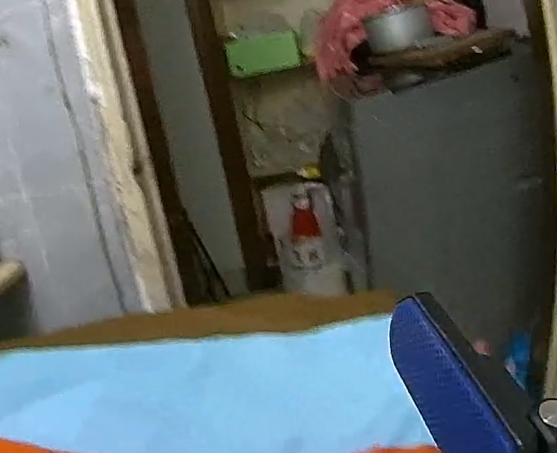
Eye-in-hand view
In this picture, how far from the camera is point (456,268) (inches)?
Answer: 47.4 inches.
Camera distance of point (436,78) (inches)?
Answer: 42.3 inches.
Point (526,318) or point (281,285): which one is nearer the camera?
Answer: Point (526,318).
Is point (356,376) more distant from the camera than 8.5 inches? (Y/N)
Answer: Y.
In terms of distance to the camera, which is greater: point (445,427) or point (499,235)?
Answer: Point (499,235).
